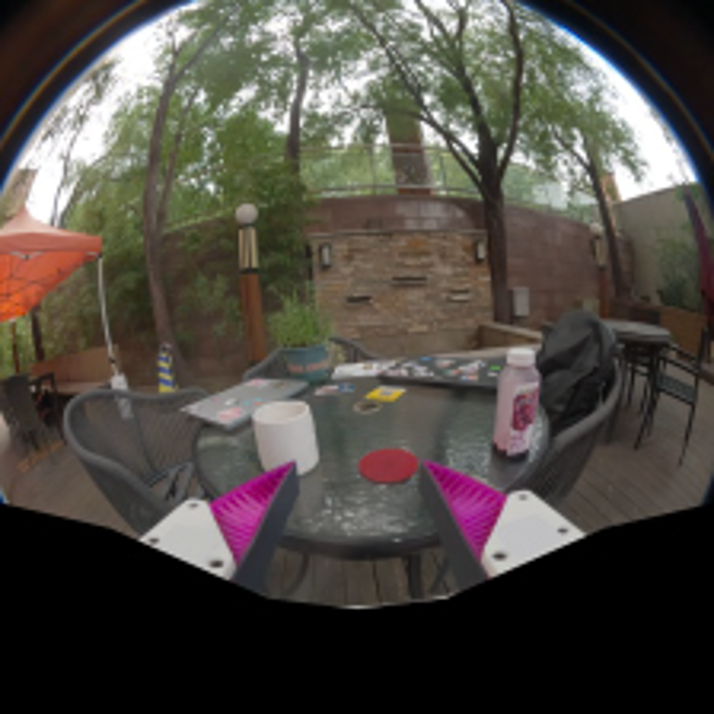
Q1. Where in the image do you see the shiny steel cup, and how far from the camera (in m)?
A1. No shiny steel cup in this image

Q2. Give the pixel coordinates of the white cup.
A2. (x=285, y=435)

